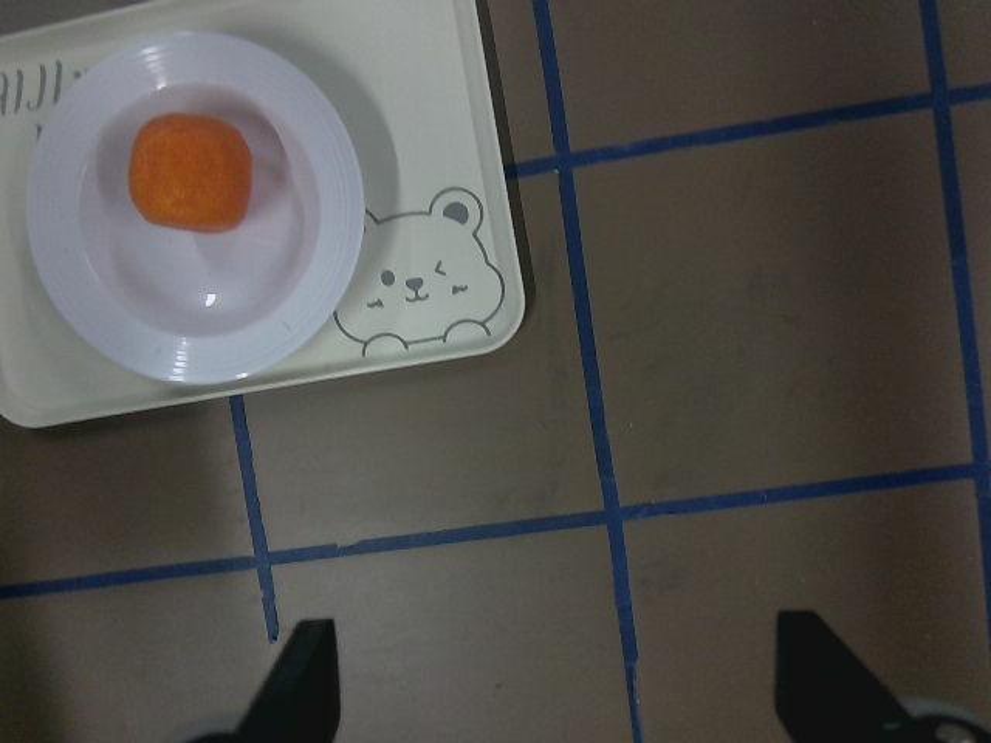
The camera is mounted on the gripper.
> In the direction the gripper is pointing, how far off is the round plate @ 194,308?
0.340 m
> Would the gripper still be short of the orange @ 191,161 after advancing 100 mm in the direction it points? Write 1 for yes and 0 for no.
1
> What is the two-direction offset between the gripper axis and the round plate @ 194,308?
left by 0.221 m, up by 0.063 m
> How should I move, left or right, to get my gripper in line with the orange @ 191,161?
left
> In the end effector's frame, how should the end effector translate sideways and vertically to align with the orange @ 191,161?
left by 0.196 m, up by 0.152 m
